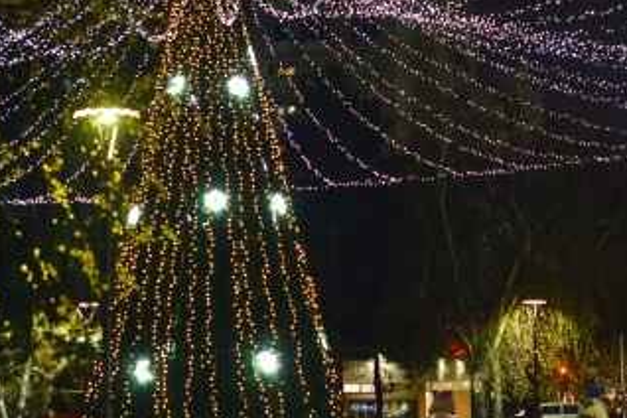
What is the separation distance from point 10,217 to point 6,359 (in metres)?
8.89

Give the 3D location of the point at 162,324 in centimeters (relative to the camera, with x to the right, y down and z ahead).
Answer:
(-243, 186, 2521)

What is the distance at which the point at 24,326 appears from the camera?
3667 cm

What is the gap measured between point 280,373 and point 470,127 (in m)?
26.5

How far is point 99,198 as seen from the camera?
14.8 metres

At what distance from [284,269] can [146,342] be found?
255 cm

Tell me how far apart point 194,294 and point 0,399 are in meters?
17.6

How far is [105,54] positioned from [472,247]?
3670 cm

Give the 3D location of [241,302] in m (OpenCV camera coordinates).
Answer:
(-1.16, 1.51, 25.23)

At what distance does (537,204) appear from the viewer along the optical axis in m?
49.6

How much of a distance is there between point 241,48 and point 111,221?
36.9 feet

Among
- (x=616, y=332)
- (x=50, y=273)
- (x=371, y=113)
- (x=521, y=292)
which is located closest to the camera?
(x=50, y=273)

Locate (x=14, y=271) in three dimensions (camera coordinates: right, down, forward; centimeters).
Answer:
(-635, 132, 3326)

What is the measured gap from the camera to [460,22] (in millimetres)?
21787

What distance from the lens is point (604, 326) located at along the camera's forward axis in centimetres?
6053

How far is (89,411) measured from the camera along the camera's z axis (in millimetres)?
25557

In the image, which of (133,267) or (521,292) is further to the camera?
(521,292)

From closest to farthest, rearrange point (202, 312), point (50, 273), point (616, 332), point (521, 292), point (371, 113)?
point (50, 273) → point (202, 312) → point (521, 292) → point (616, 332) → point (371, 113)

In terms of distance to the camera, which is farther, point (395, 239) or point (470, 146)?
point (395, 239)

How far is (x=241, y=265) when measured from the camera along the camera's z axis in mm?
25529

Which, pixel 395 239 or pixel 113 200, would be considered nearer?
pixel 113 200

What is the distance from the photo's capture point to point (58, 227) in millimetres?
33210

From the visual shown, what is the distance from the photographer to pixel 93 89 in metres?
15.9
